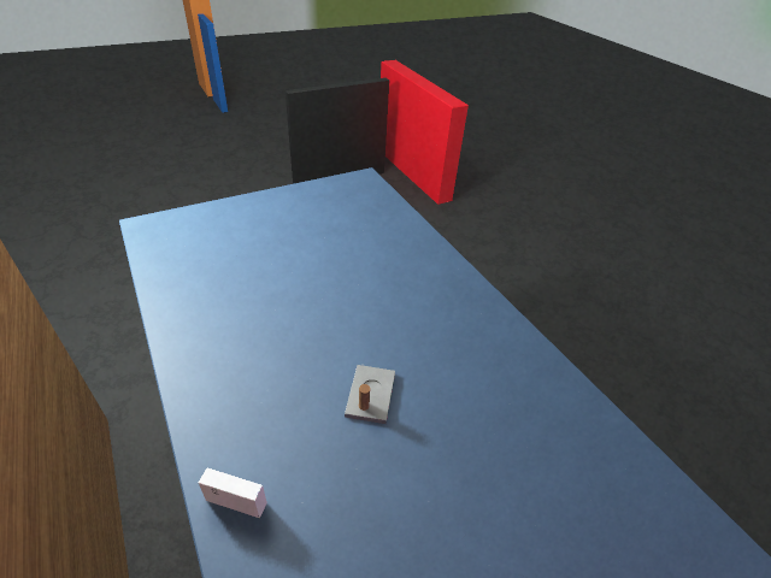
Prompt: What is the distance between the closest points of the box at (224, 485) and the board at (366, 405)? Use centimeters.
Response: 16.0 cm.

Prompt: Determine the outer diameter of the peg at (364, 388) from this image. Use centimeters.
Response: 1.6 cm.

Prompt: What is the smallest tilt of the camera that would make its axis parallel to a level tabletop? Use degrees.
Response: 42°.

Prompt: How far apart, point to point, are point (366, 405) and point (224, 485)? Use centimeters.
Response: 22.3 cm.

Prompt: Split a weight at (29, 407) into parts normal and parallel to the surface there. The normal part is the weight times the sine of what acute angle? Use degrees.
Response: 0°.

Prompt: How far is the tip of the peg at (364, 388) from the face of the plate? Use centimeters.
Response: 4.4 cm.

